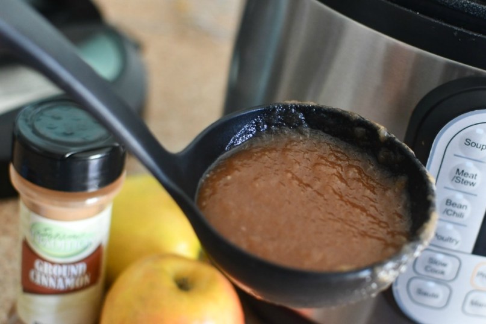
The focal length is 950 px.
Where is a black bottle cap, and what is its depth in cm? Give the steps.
Location: (64, 148)
Endpoints: (15, 126), (121, 173)
Span in the image = √((121 − 15)² + (173 − 126)²) = 116 px
True span ≈ 5.2 cm
Depth = focal length × true span ÷ span in the image = 950 × 5.2 ÷ 116 = 42.6 cm
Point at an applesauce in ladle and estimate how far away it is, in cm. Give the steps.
Location: (306, 202)
Endpoints: (203, 181), (408, 220)
Span in the image = √((408 − 203)² + (220 − 181)²) = 209 px
True span ≈ 8.2 cm
Depth = focal length × true span ÷ span in the image = 950 × 8.2 ÷ 209 = 37.3 cm
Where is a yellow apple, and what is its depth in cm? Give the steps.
Location: (171, 294)
Endpoints: (108, 293), (236, 294)
Span in the image = √((236 − 108)² + (294 − 293)²) = 128 px
True span ≈ 6.1 cm
Depth = focal length × true span ÷ span in the image = 950 × 6.1 ÷ 128 = 45.3 cm
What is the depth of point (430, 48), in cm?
38.8
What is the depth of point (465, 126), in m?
0.394
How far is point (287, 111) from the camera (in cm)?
38.5
